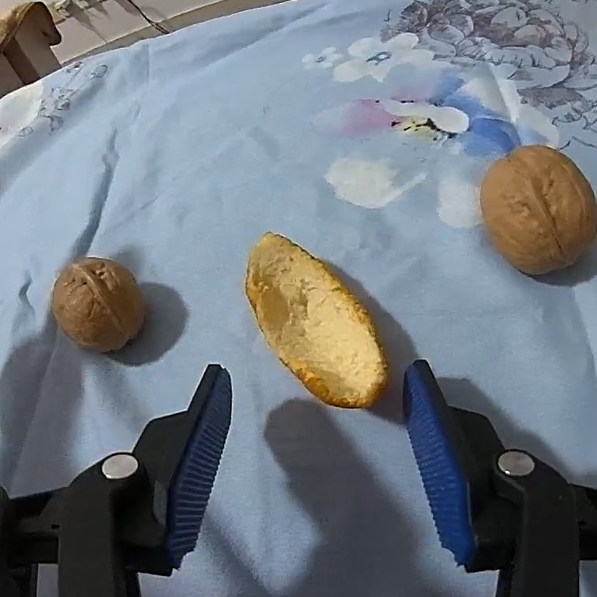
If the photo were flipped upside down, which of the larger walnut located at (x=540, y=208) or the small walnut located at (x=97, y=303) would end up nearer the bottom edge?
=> the larger walnut
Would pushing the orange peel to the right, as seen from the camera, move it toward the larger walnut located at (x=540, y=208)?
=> yes
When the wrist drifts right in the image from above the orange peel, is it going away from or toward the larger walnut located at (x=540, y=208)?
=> toward
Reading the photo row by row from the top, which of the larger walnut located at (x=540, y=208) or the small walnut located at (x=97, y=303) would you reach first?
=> the larger walnut
